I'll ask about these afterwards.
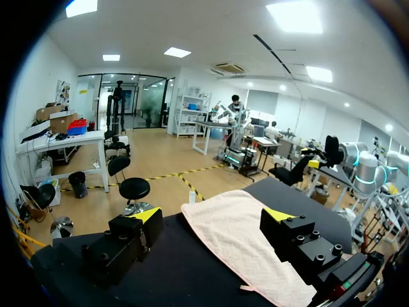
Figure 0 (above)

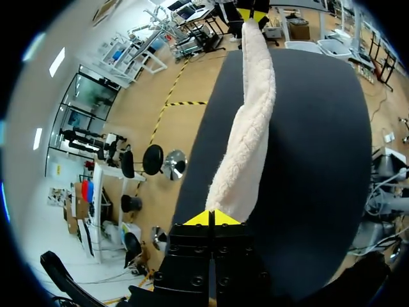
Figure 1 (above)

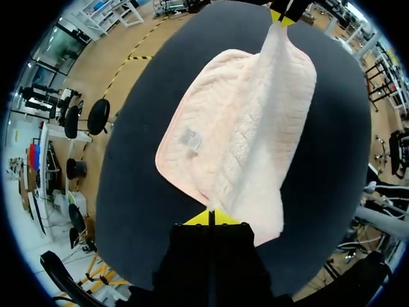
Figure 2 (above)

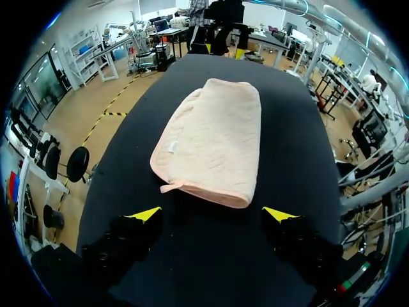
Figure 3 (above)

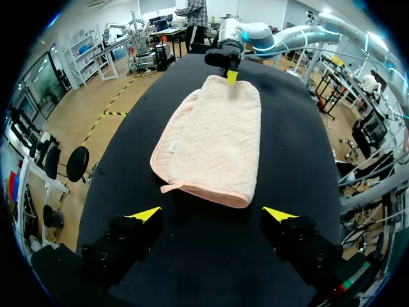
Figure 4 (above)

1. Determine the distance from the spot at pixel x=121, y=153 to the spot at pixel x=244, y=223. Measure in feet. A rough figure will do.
1 foot
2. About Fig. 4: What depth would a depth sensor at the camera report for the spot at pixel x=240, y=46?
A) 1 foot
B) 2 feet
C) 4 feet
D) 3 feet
A
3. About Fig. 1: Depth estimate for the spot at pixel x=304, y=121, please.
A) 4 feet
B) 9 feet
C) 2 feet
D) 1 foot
D
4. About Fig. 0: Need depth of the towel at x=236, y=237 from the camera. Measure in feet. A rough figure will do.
1 foot
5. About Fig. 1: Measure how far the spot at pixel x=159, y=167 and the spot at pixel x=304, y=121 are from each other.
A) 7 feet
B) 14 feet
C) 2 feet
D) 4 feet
D
